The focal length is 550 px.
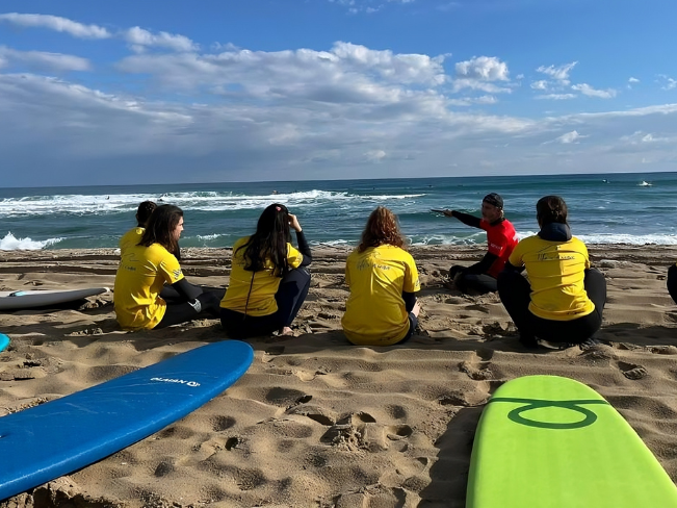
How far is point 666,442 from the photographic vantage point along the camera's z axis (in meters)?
2.35

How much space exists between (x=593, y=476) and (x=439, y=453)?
638 mm

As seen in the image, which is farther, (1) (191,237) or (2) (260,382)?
(1) (191,237)

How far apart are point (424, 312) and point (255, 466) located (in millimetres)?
2900

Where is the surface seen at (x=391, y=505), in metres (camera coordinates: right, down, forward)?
(0.19, 0.92, 2.01)

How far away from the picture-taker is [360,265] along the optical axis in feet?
12.5

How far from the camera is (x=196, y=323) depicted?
15.8 feet

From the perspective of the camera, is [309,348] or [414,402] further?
[309,348]

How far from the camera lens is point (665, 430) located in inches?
97.7

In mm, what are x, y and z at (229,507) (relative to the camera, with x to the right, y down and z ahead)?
(-396, 925, 2049)

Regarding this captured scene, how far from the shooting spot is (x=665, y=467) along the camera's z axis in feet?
7.08

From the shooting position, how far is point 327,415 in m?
2.80

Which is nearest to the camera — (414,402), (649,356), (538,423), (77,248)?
(538,423)

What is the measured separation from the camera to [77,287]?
684 cm

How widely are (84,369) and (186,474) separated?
1773 mm

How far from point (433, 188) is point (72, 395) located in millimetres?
43011

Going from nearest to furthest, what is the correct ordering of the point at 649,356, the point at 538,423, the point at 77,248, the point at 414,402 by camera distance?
the point at 538,423 → the point at 414,402 → the point at 649,356 → the point at 77,248

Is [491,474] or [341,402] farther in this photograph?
[341,402]

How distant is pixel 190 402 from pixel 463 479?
1.44 meters

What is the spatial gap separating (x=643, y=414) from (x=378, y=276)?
177 centimetres

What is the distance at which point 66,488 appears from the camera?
7.16 feet

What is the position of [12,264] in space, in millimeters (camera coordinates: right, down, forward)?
(-5292, 179, 9378)

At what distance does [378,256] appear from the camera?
3793mm
